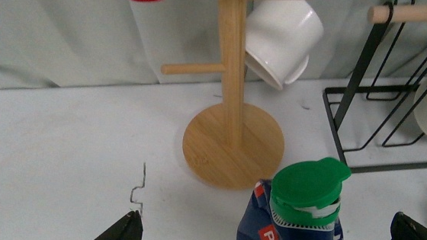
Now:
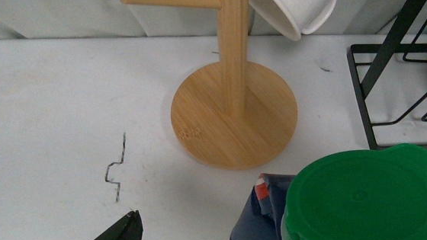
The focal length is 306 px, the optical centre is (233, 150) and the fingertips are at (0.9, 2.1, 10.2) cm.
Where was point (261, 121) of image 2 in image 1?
[255, 150]
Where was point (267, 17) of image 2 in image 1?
[257, 72]
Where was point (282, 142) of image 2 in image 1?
[273, 166]
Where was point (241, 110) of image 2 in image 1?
[239, 142]
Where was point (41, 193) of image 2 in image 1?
[78, 213]
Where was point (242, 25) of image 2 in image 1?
[240, 81]
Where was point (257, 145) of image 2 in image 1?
[253, 170]
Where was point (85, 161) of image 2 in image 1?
[113, 187]
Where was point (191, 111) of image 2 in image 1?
[199, 144]
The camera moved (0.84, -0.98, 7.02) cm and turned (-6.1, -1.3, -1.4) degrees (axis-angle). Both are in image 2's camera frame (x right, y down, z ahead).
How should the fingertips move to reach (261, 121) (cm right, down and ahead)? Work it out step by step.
Same point in image 1: (255, 150)
Lens distortion: small
Without the rotation = (255, 150) rotated by (6.1, 1.3, 1.4) degrees = (263, 118)
Parallax in y = 118 − 121 = -3 px, too small to triangulate
Estimated depth ≈ 29.0 cm
Right of the camera = (x − centre x) × depth / focal length = (261 − 233) × 29.0 / 306 = 2.7 cm
Down from the camera = (y − centre y) × depth / focal length = (121 − 150) × 29.0 / 306 = -2.7 cm
Offset = (right, down, depth) − fingertips = (2.7, -2.7, 29.0) − (0.9, 2.1, 10.2) = (1.8, -4.8, 18.8) cm
Would closing now pinch that exact spot? no
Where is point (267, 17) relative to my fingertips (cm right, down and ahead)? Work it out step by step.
Same point in image 1: (257, 72)
Lens distortion: small
Without the rotation = (257, 72) rotated by (6.1, 1.3, 1.4) degrees = (267, 37)
Parallax in y = 37 − 17 = 20 px
Pixels from centre = 37 − 150 = -113 px
Depth = (focal length × move down − pixels from centre × move ahead) / parallax = (306 × (-0.98) − (-113) × 7.02) / 20 = (-299.88 − (-793.26)) / 20 = 493.38 / 20 = 24.7 cm
Right of the camera = (x − centre x) × depth / focal length = (267 − 233) × 24.7 / 306 = 2.7 cm
Down from the camera = (y − centre y) × depth / focal length = (17 − 150) × 24.7 / 306 = -10.7 cm
Offset = (right, down, depth) − fingertips = (2.7, -10.7, 24.7) − (0.9, 2.1, 10.2) = (1.8, -12.8, 14.5) cm
Would closing now pinch that exact spot? no
